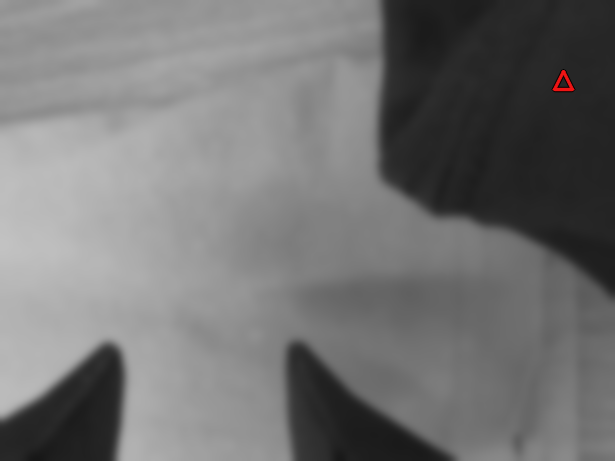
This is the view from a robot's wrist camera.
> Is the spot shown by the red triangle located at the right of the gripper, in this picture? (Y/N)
Y.
